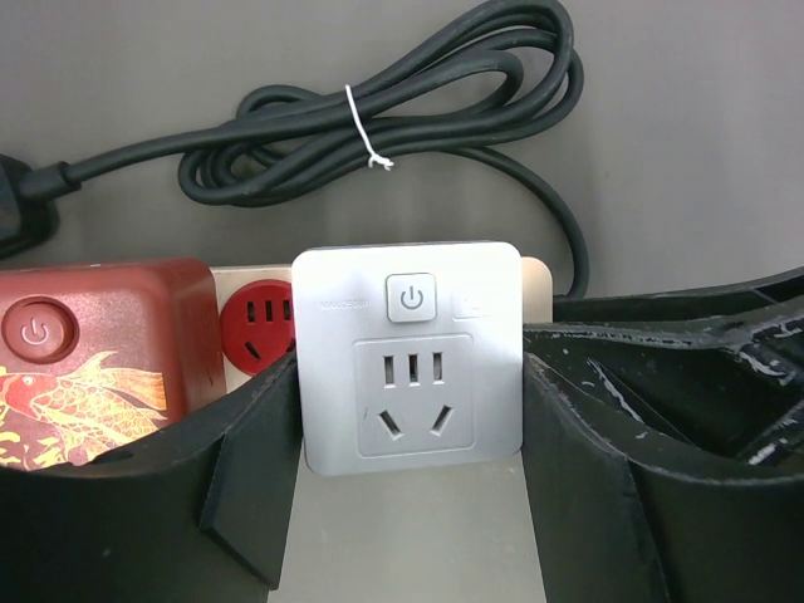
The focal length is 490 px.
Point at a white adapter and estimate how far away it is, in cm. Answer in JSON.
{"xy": [408, 339], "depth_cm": 12.8}
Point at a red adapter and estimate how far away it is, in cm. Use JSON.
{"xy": [101, 358], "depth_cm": 12.0}
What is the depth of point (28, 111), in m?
0.201
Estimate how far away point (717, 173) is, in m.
0.252
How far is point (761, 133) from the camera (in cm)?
25.7
